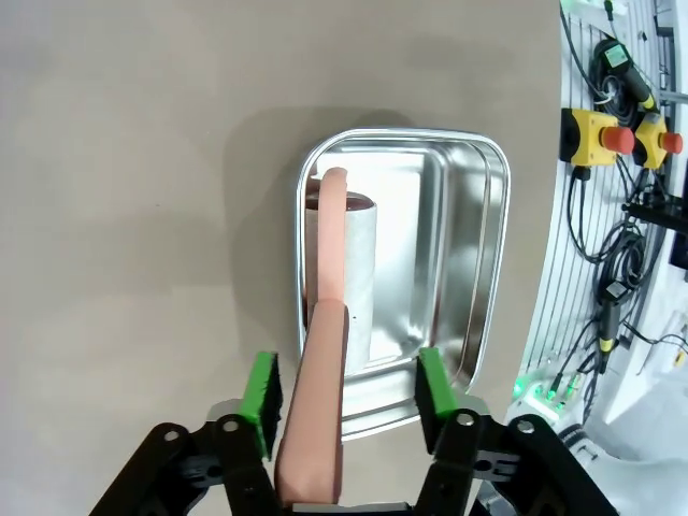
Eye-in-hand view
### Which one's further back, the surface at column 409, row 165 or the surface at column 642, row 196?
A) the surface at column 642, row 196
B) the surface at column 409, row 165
A

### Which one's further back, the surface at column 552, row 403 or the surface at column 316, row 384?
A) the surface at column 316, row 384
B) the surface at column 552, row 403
B

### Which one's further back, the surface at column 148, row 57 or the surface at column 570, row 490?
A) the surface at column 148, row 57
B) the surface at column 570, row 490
A

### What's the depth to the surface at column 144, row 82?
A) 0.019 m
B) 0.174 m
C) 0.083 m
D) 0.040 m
B

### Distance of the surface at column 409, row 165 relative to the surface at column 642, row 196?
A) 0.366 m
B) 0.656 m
B

